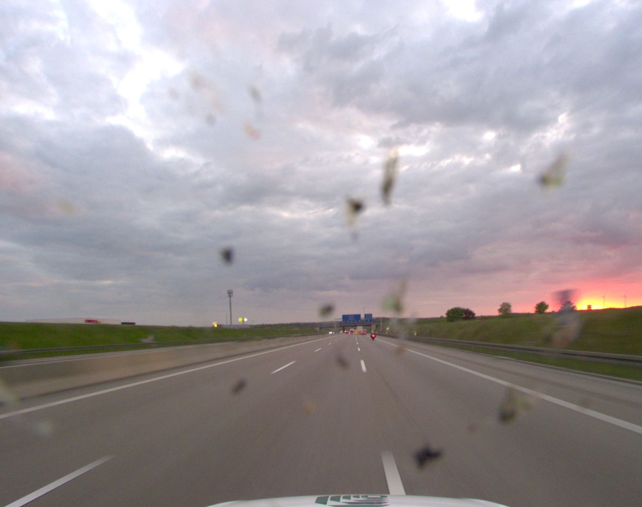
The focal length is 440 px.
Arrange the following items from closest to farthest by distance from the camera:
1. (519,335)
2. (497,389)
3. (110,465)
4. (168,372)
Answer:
(110,465), (497,389), (168,372), (519,335)

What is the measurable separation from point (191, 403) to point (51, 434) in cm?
315

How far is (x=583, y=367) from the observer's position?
48.0 feet

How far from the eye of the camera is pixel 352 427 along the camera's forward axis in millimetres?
6593

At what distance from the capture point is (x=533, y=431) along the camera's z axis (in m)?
6.02

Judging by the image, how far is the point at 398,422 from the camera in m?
6.84

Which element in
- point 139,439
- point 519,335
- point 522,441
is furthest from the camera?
point 519,335

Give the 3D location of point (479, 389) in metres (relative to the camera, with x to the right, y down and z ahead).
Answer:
(4.00, 3.37, 10.54)

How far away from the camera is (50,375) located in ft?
38.9

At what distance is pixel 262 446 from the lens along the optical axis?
557cm

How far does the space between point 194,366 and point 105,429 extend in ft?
44.0

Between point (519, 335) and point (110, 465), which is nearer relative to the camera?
point (110, 465)

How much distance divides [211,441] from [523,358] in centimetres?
1793

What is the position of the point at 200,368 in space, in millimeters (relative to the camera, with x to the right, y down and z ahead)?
(-5286, 4994, 19195)

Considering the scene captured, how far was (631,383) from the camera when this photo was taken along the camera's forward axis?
36.7 feet

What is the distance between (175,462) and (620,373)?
13.3 meters

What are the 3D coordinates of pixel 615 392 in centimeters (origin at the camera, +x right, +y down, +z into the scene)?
(696, 319, 964)

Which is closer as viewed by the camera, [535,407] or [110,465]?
[110,465]

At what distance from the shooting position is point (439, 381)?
12602mm

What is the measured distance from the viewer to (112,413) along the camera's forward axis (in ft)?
27.7

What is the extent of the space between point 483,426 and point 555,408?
2375 millimetres

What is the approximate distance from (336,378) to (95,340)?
4805 centimetres

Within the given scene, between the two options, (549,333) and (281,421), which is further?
(549,333)
